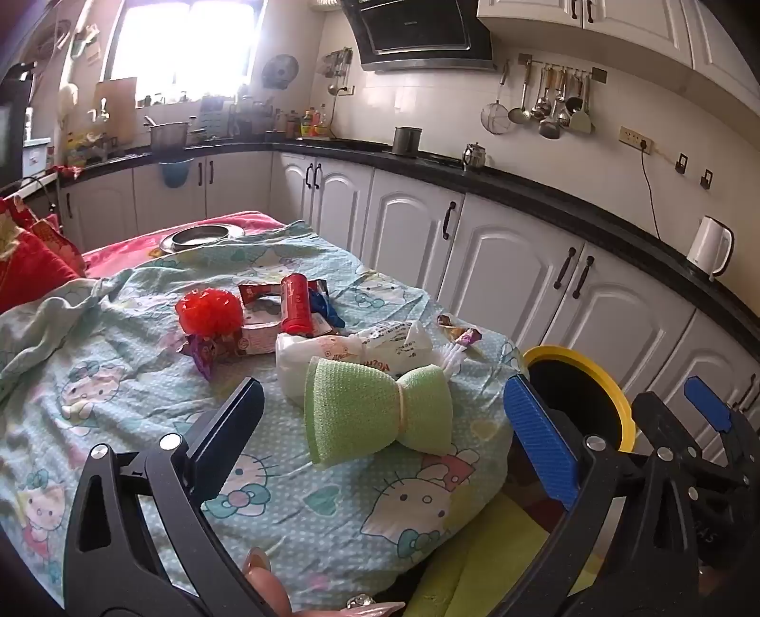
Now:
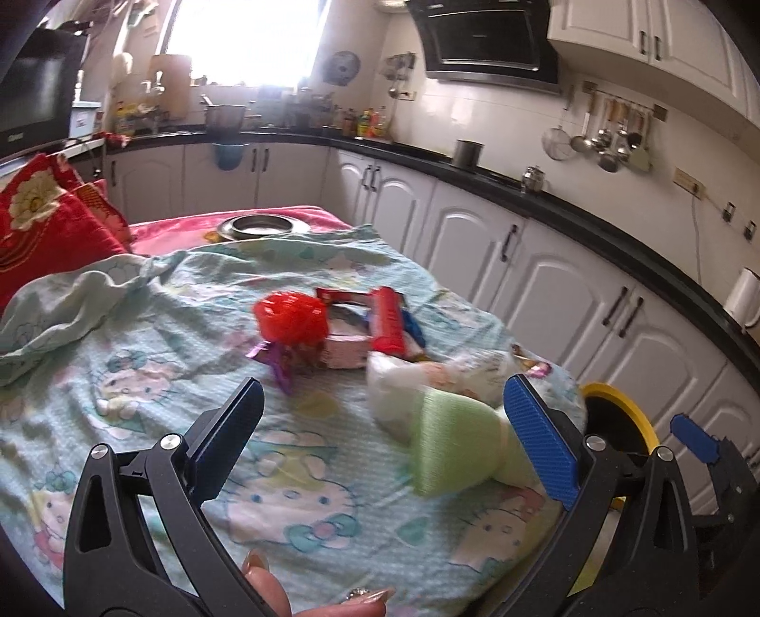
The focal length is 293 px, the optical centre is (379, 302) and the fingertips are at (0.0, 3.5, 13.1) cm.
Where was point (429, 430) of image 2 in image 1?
[318, 397]
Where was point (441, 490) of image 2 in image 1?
[336, 456]
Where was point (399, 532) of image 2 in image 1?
[307, 501]
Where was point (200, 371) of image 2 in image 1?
[140, 371]
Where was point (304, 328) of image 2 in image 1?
[217, 319]
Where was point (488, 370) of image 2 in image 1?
[394, 340]
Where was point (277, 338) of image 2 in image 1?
[194, 330]
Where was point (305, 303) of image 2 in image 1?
[215, 296]
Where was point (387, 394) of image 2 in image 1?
[289, 370]
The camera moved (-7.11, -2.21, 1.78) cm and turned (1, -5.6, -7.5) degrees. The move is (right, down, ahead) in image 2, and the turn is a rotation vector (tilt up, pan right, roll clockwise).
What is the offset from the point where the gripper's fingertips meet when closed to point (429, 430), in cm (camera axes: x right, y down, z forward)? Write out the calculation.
In image 1: (318, 397)
Lens distortion: too large to triangulate
Depth ~ 19.6 cm
Right of the camera ~ 3.6 cm
Down from the camera ~ 9.3 cm
Offset = (right, down, depth) - fingertips = (3.6, 9.3, 19.6) - (0.0, 3.5, 13.1) = (3.6, 5.8, 6.5) cm
Between the fingers? no
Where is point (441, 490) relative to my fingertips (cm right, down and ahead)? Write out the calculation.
In image 1: (336, 456)
Lens distortion: too large to triangulate
Depth ~ 17.7 cm
Right of the camera ~ 4.5 cm
Down from the camera ~ 13.6 cm
Offset = (right, down, depth) - fingertips = (4.5, 13.6, 17.7) - (0.0, 3.5, 13.1) = (4.5, 10.1, 4.6) cm
Between the fingers? no
